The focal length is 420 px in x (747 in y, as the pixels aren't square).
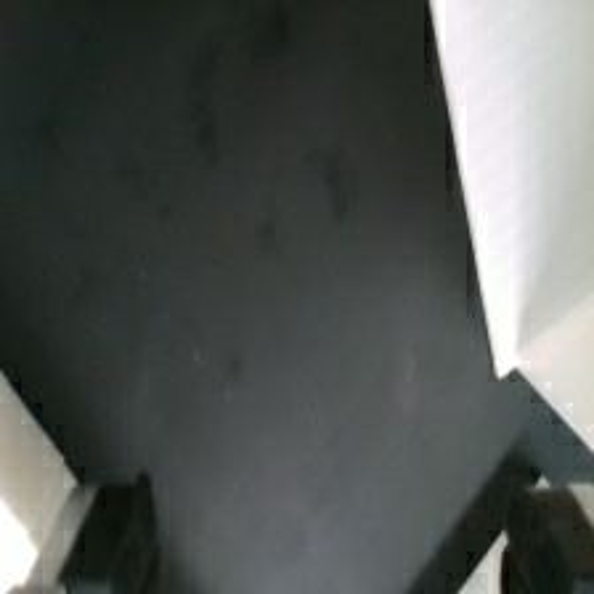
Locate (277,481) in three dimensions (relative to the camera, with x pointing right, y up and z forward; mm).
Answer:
(-11, -47, 184)

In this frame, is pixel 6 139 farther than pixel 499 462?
No

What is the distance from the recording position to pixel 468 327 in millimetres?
185

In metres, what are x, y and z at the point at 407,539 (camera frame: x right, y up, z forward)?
(0.050, -0.065, 0.197)

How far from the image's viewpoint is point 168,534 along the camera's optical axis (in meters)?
0.18

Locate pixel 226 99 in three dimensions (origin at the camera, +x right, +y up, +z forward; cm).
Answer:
(-2.8, 4.1, 15.8)

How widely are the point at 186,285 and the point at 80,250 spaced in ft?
0.13

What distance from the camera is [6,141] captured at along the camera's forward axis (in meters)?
0.15

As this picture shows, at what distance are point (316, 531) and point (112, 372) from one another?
0.10 meters

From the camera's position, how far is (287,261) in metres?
0.17

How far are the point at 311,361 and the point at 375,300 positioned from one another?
3.1cm

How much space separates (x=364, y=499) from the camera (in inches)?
7.54

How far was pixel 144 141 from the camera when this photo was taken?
15.7 centimetres

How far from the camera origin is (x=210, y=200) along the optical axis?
0.16 metres

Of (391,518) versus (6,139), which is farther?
(391,518)

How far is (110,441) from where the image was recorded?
0.17 metres

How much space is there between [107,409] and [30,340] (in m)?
0.03

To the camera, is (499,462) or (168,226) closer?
(168,226)

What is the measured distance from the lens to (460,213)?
0.578 feet

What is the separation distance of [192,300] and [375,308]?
0.08 metres

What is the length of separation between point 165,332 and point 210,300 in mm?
19
